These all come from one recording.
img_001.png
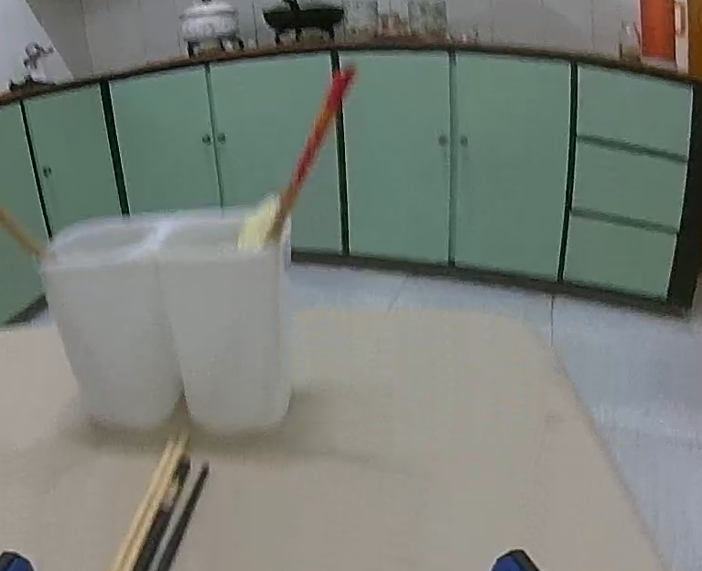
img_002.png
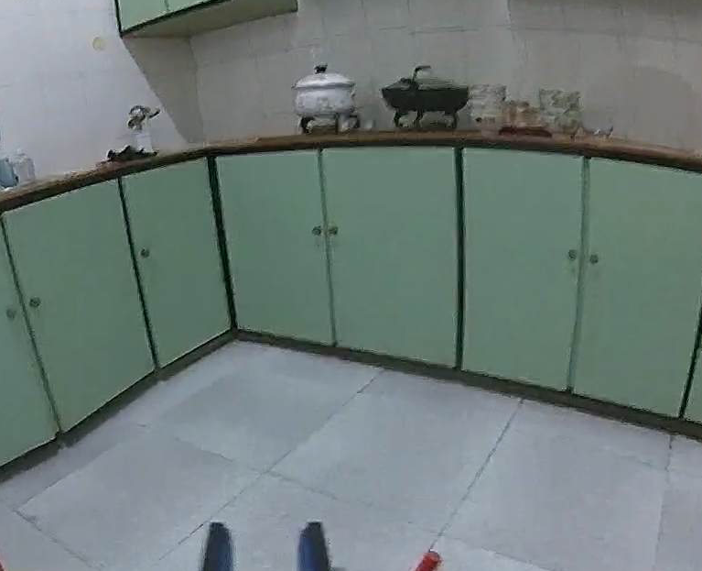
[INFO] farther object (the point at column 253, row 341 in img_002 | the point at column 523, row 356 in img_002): point at column 253, row 341 in img_002
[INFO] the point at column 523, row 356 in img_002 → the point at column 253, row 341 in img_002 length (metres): 1.1
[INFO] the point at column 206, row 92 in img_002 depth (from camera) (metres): 2.6
